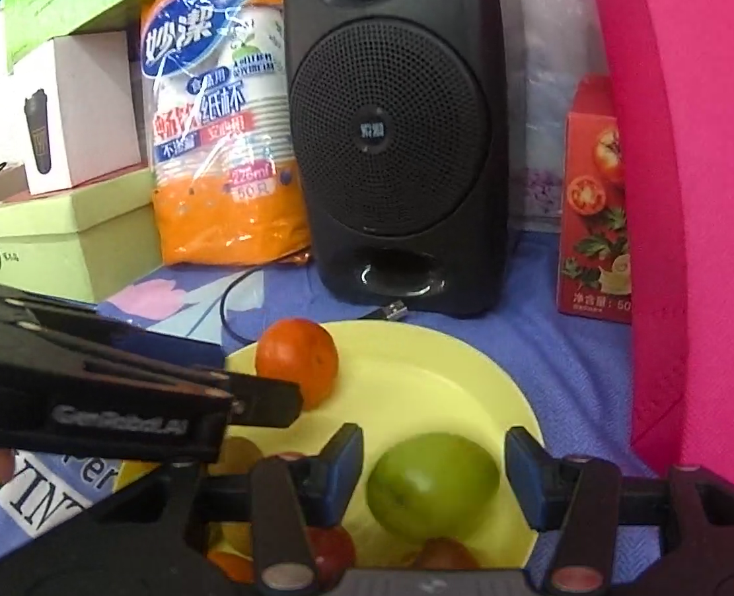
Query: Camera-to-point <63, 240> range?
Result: Approximately 35 cm.
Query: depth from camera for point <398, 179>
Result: Approximately 25 cm.
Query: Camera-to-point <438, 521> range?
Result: Approximately 15 cm.
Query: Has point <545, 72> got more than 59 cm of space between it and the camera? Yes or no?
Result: No.
